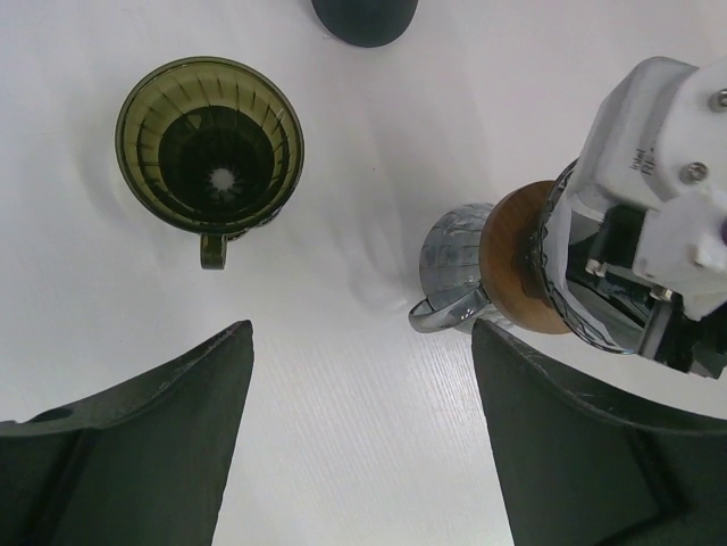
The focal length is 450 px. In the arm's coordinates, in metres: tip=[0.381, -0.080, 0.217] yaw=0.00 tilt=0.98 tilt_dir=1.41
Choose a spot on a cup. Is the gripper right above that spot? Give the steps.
Cup: pixel (210, 135)
Spot straight below the gripper: (304, 319)
Offset right in the picture ≈ -0.069 m
Offset up in the picture ≈ 0.128 m
Picture right, in the arm's axes = (cos(yaw), sin(yaw)) = (cos(0.00), sin(0.00)) = (1.000, 0.000)
Picture up, in the arm's axes = (-sin(yaw), cos(yaw)) = (0.000, 1.000)
Move = offset right × picture right + offset up × picture up = -0.069 × (1.000, 0.000) + 0.128 × (0.000, 1.000) = (-0.069, 0.128) m
Target = tip + move = (0.381, -0.080) + (-0.069, 0.128) = (0.312, 0.048) m
Length of the move = √((-0.069)² + 0.128²) = 0.145 m
Lined up (within 0.02 m)? 0.145 ≥ 0.02, so no
